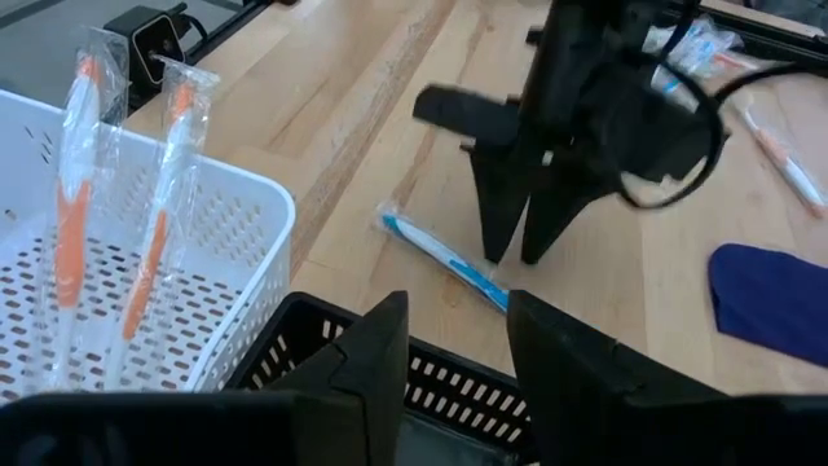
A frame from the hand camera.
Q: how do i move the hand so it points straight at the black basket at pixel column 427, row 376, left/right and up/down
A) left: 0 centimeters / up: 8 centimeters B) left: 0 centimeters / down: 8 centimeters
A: B)
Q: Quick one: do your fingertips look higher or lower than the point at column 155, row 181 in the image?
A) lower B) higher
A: A)
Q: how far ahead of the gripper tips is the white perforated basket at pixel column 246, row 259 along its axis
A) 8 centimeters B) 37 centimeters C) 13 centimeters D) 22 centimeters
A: C)
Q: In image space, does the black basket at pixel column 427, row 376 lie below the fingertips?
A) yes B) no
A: A)
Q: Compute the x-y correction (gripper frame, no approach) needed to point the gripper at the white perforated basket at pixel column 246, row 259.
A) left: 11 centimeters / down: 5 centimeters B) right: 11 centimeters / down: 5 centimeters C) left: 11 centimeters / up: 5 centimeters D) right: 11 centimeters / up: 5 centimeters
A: A)
